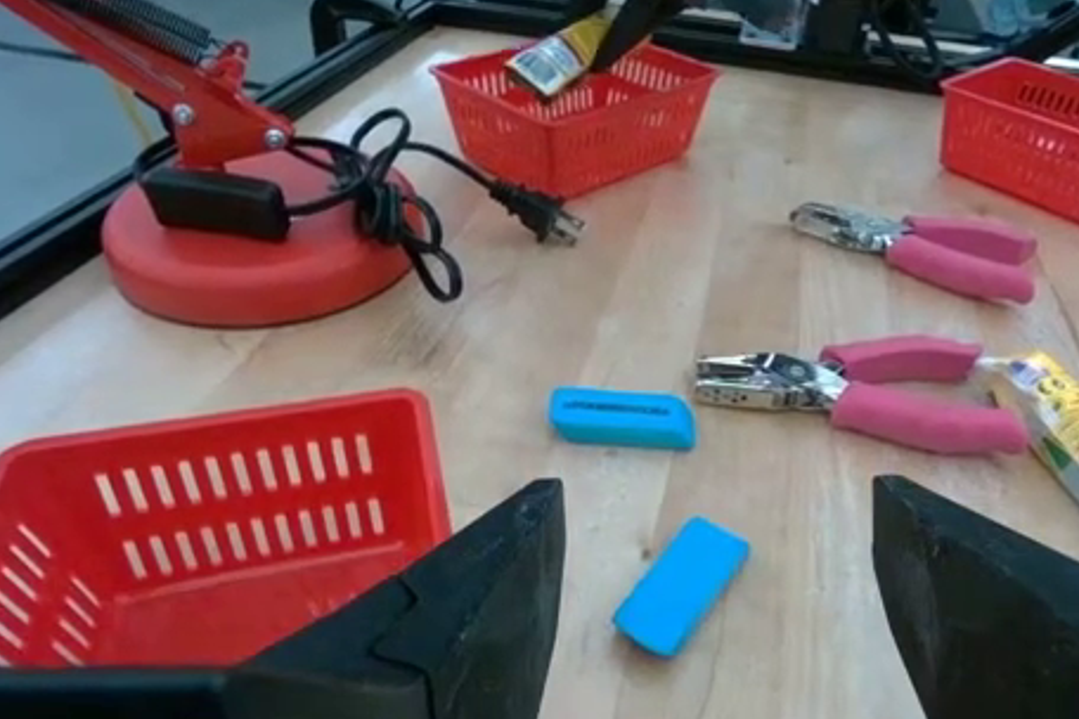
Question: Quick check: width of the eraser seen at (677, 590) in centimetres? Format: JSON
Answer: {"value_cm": 2.3}

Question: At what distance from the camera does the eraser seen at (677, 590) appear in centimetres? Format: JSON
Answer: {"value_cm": 25.1}

